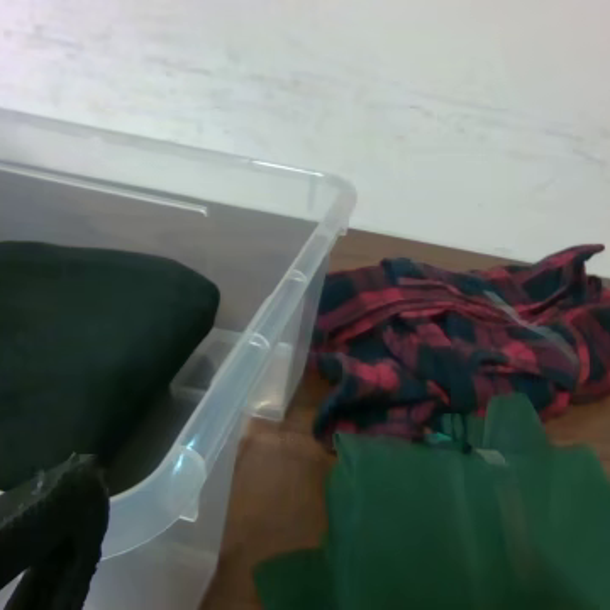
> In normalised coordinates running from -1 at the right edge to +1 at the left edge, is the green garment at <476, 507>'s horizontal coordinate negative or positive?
Negative
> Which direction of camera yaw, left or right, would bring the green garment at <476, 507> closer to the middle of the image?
Right
